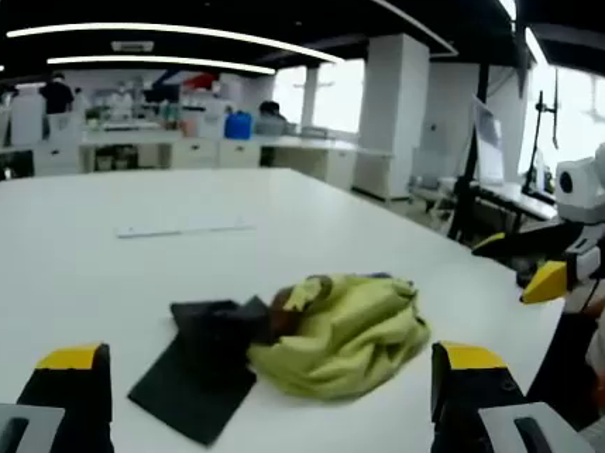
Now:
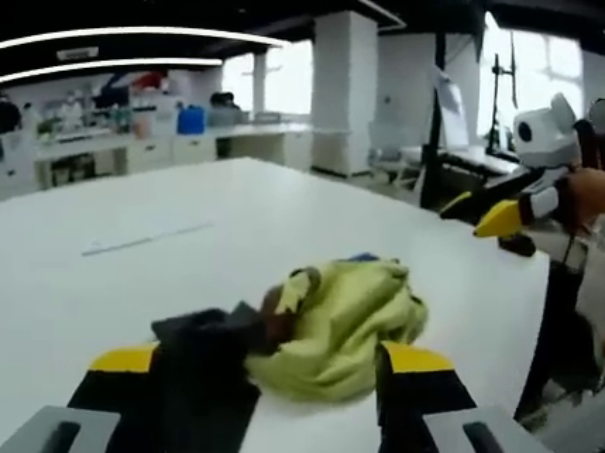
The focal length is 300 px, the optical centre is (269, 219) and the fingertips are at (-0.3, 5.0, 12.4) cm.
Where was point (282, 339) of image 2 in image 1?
[284, 333]
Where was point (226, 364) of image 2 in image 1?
[232, 349]
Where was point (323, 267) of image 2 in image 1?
[336, 277]
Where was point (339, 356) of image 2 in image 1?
[335, 358]
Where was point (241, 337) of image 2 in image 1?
[249, 326]
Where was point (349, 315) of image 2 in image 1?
[349, 322]
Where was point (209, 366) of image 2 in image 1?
[216, 349]
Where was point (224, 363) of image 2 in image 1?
[231, 348]
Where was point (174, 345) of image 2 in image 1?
[187, 327]
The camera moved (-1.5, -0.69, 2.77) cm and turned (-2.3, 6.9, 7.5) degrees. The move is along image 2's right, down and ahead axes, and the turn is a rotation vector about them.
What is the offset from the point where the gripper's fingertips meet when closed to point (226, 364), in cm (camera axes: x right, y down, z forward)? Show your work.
Match in image 1: (232, 349)
Lens distortion: too large to triangulate
Estimated depth ~ 24.0 cm
Right of the camera ~ -3.8 cm
Down from the camera ~ 12.7 cm
Offset = (right, down, depth) - fingertips = (-3.8, 12.7, 24.0) - (-0.3, 5.0, 12.4) = (-3.5, 7.7, 11.6) cm
Between the fingers? no
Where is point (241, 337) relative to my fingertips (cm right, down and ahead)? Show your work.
Match in image 1: (249, 326)
Lens distortion: too large to triangulate
Estimated depth ~ 23.9 cm
Right of the camera ~ -2.3 cm
Down from the camera ~ 10.0 cm
Offset = (right, down, depth) - fingertips = (-2.3, 10.0, 23.9) - (-0.3, 5.0, 12.4) = (-2.0, 5.0, 11.5) cm
Between the fingers? no
